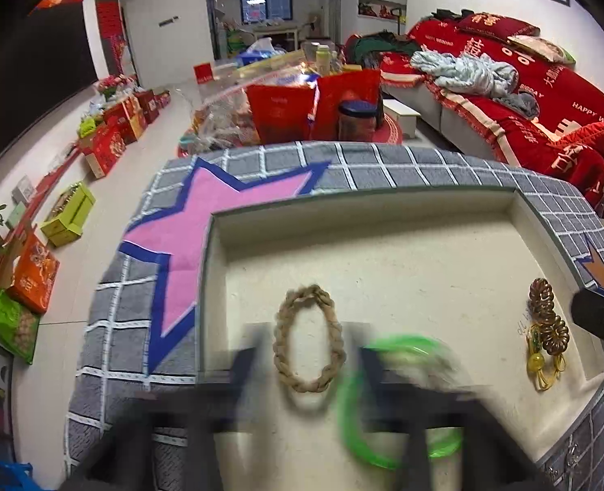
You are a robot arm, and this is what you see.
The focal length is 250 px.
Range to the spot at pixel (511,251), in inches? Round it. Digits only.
7
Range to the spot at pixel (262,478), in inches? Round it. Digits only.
3
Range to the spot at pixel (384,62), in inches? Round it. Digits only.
62
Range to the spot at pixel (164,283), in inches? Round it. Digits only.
7
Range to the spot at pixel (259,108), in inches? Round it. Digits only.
21
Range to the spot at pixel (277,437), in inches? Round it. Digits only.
4
